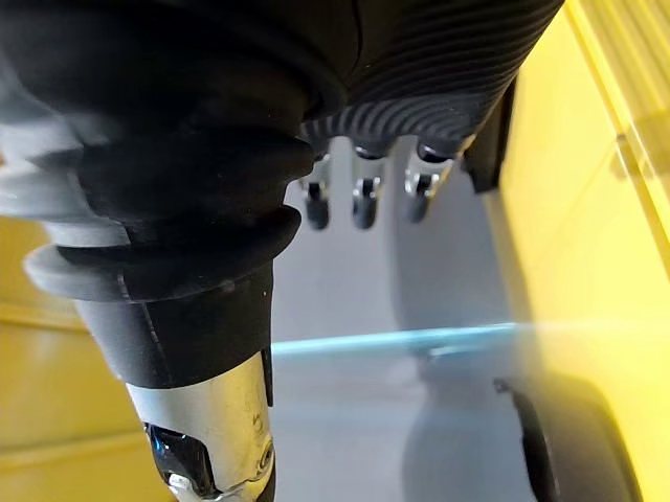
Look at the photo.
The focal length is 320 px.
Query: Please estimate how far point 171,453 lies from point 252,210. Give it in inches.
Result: Approximately 2.8 inches.
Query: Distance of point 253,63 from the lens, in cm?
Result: Point 253,63 sits about 4.9 centimeters away.
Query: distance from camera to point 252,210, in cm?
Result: It's about 6.3 centimeters away.
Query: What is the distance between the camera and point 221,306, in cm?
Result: Maybe 7.0 centimeters.
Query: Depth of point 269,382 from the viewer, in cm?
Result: The camera is 9.8 centimeters from point 269,382.
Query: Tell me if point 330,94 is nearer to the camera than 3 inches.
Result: Yes
